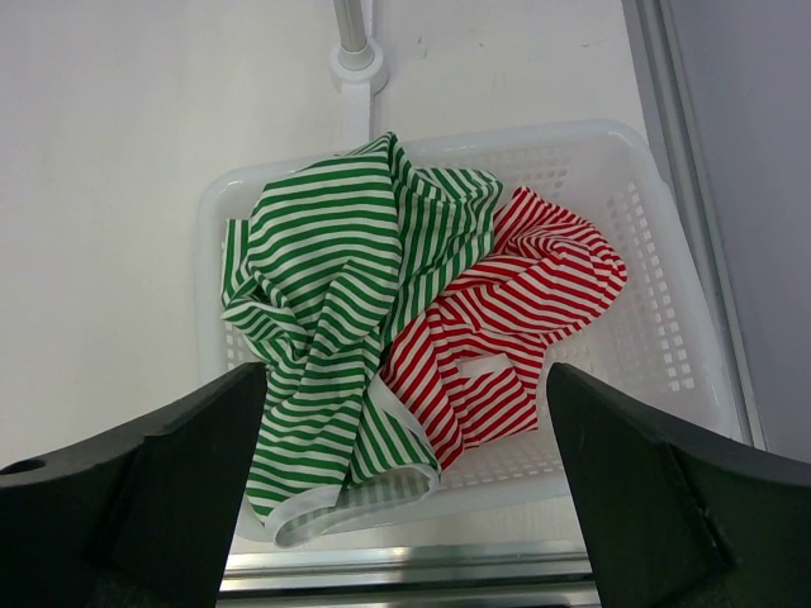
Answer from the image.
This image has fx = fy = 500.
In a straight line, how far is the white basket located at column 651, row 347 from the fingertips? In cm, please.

30.6

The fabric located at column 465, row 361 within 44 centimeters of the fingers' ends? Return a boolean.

true

